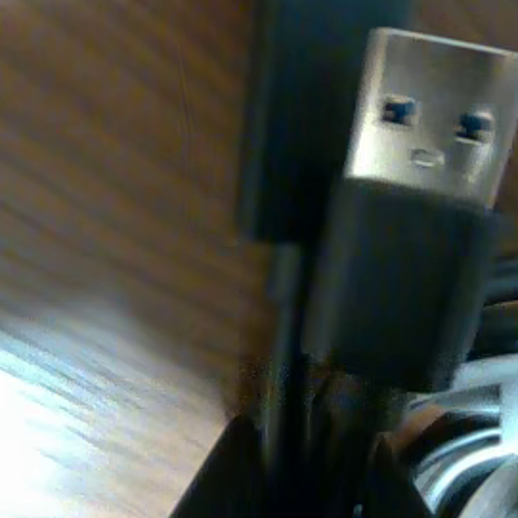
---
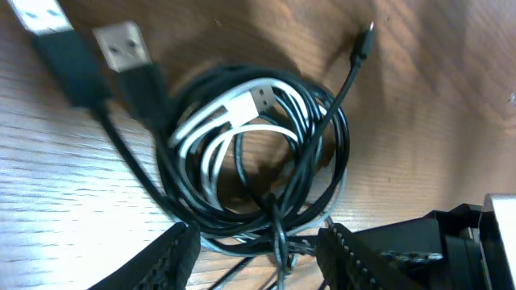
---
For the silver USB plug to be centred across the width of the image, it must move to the right.
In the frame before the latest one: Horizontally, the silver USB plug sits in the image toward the right.
